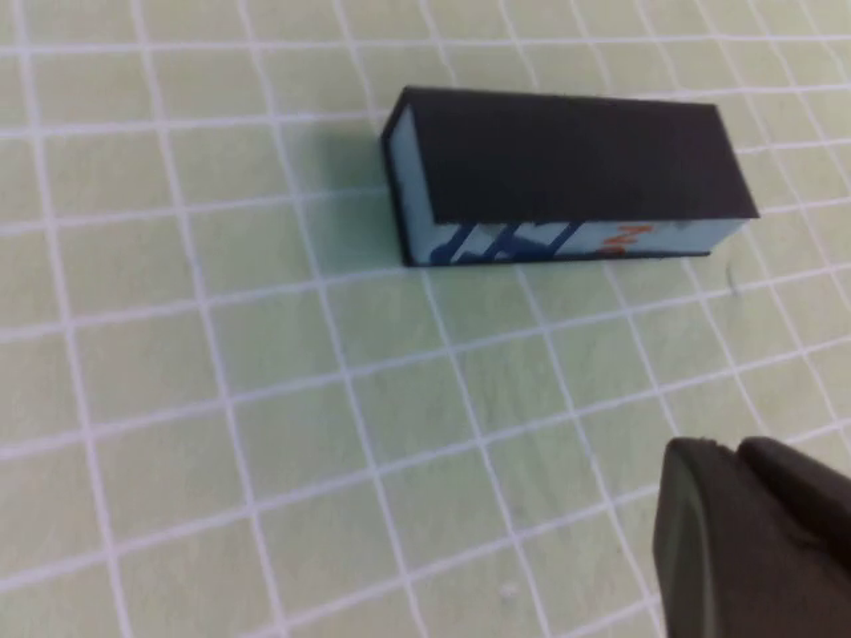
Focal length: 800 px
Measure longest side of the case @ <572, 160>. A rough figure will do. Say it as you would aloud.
one hundred sixty-seven millimetres

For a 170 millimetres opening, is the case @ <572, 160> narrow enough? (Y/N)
Y

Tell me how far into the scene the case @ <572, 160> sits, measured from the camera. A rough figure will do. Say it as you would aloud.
three hundred forty-five millimetres

